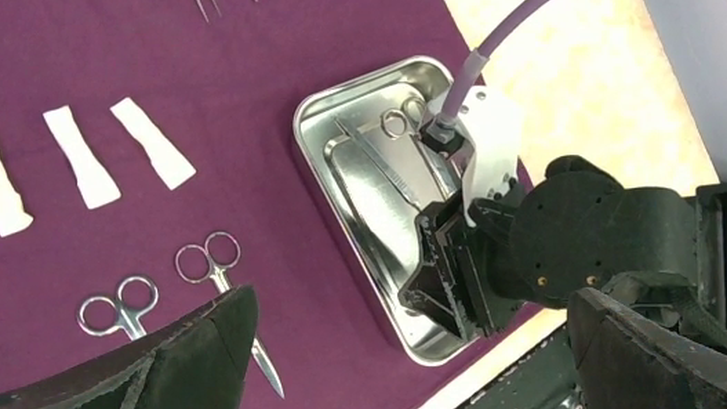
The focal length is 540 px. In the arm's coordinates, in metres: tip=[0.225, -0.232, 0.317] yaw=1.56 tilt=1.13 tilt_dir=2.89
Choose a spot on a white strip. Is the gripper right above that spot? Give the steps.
White strip: at (171, 166)
Going straight down, the gripper lands at: (244, 330)
Gap right in the image ≈ -0.062 m
Gap up in the image ≈ 0.120 m
Image right, in the arm's axes = (cos(yaw), sin(yaw)) = (cos(1.56), sin(1.56)) = (0.011, 1.000)
Image up, in the arm's axes = (-sin(yaw), cos(yaw)) = (-1.000, 0.011)
Move = gap right × image right + gap up × image up = -0.062 × (0.011, 1.000) + 0.120 × (-1.000, 0.011) = (-0.121, -0.061) m
Goal = tip + move = (0.225, -0.232) + (-0.121, -0.061) = (0.104, -0.293) m
Distance to move = √((-0.121)² + (-0.061)²) = 0.136 m
Lined up (within 0.02 m)? 0.136 ≥ 0.02, so no
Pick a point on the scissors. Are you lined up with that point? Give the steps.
Scissors: at (217, 272)
Going straight down, the gripper lands at: (244, 330)
Gap right in the image ≈ -0.023 m
Gap up in the image ≈ 0.043 m
Image right, in the arm's axes = (cos(yaw), sin(yaw)) = (cos(1.56), sin(1.56)) = (0.011, 1.000)
Image up, in the arm's axes = (-sin(yaw), cos(yaw)) = (-1.000, 0.011)
Move = gap right × image right + gap up × image up = -0.023 × (0.011, 1.000) + 0.043 × (-1.000, 0.011) = (-0.043, -0.023) m
Goal = tip + move = (0.225, -0.232) + (-0.043, -0.023) = (0.182, -0.255) m
Distance to move = √((-0.043)² + (-0.023)²) = 0.049 m
Lined up (within 0.02 m)? 0.049 ≥ 0.02, so no
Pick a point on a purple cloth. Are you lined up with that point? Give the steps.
Purple cloth: at (82, 18)
Going straight down, the gripper lands at: (244, 330)
Gap right in the image ≈ -0.132 m
Gap up in the image ≈ 0.223 m
Image right, in the arm's axes = (cos(yaw), sin(yaw)) = (cos(1.56), sin(1.56)) = (0.011, 1.000)
Image up, in the arm's axes = (-sin(yaw), cos(yaw)) = (-1.000, 0.011)
Move = gap right × image right + gap up × image up = -0.132 × (0.011, 1.000) + 0.223 × (-1.000, 0.011) = (-0.224, -0.130) m
Goal = tip + move = (0.225, -0.232) + (-0.224, -0.130) = (0.001, -0.362) m
Distance to move = √((-0.224)² + (-0.130)²) = 0.259 m
Lined up (within 0.02 m)? 0.259 ≥ 0.02, so no
